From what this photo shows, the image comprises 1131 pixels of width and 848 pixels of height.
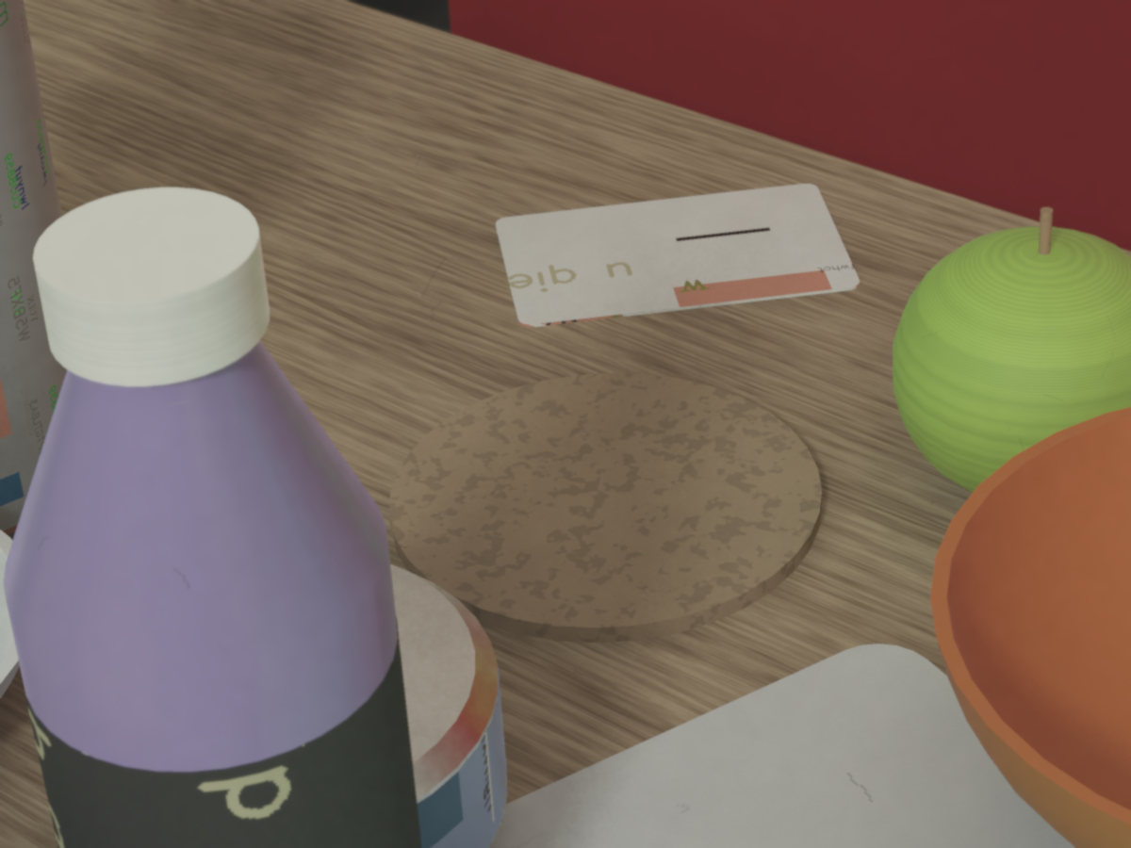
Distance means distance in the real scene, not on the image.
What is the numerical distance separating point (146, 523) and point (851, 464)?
0.890ft

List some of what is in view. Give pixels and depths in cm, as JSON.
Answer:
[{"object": "card", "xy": [673, 254], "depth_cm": 67.8}]

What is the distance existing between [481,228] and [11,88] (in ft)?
0.583

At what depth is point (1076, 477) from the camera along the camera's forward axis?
0.529 meters

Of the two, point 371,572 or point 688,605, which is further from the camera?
point 688,605

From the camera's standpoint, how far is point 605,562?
56.7 cm

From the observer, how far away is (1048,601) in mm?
523

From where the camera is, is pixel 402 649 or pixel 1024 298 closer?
pixel 402 649

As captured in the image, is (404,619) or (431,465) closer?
(404,619)

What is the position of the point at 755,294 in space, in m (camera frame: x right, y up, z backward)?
(0.047, 0.032, -0.660)

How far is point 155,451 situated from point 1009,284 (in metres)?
0.250

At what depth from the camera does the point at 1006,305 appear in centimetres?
55.1

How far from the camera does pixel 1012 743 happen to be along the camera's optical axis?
452mm

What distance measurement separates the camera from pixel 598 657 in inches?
21.55

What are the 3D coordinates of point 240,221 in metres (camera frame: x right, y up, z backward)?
(-0.044, 0.027, -0.357)

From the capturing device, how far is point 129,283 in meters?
0.345

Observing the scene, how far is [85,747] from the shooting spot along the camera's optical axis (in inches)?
14.70

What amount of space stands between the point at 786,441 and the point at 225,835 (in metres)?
0.251
